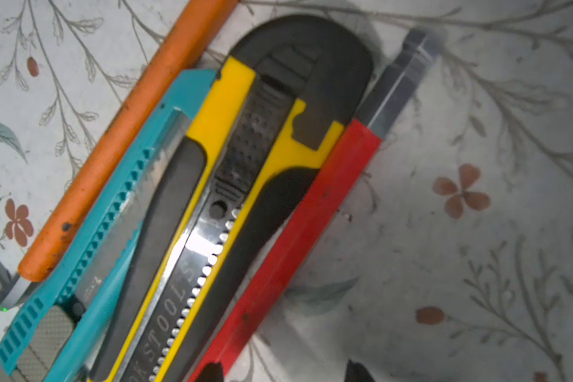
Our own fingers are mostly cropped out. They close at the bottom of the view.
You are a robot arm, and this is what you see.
Q: The orange-sleeved hex key @ (160, 91) is on the left or the right of the end effector?
A: left
Q: How far across, left or right, is the teal cutter @ (110, 225) from the jaws? Answer in millimetres.
A: 63 millimetres to the left
Q: Does the yellow-black cutter @ (220, 195) sit on the left-hand side of the gripper in this picture? Answer yes or no.
A: yes
Q: From the jaws, how far left or right is the red-sleeved hex key @ (289, 236)? Answer in millimetres.
A: 3 millimetres to the right
Q: How much up-down offset separates the orange-sleeved hex key @ (160, 91) from the TCP's approach line in the tool frame? Answer in millimetres.
A: 68 millimetres up
Q: How far from the camera would you say the orange-sleeved hex key @ (160, 91) is? Answer in millimetres.
A: around 109 millimetres
Q: Would the teal cutter @ (110, 225) remain out ahead of the end effector after it moves 53 millimetres forward? Answer yes or no.
A: no
